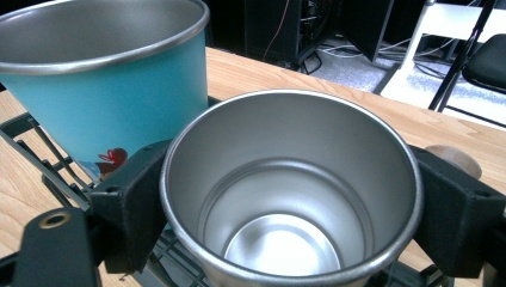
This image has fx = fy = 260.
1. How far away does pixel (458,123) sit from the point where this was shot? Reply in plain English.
Maybe 0.29 metres.
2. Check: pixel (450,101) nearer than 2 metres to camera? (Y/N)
Y.
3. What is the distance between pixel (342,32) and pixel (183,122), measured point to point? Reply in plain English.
They're about 1.95 metres apart.
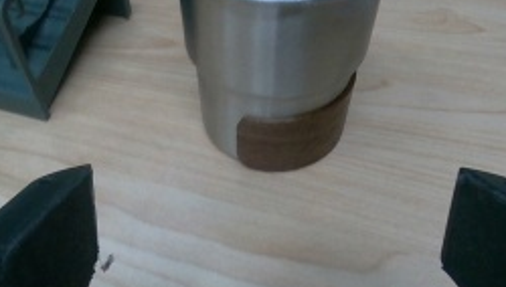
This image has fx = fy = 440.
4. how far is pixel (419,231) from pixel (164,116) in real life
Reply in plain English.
Looks like 0.12 metres.
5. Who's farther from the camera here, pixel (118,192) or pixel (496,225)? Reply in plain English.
Pixel (118,192), it's more distant.
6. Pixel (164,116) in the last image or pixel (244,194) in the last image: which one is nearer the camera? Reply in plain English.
Pixel (244,194) in the last image is closer to the camera.
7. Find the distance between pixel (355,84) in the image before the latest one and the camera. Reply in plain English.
Pixel (355,84) in the image before the latest one sits about 1.49 metres away.
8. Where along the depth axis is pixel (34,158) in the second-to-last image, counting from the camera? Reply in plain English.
I'd estimate 0.13 metres.
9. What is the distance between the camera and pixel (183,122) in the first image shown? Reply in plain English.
I'd say 0.10 metres.
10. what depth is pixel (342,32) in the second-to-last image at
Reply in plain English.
About 1.77 metres.
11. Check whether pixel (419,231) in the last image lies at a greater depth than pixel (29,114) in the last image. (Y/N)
N.
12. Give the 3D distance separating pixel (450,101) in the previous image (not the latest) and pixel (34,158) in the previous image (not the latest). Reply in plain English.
My estimate is 1.65 metres.
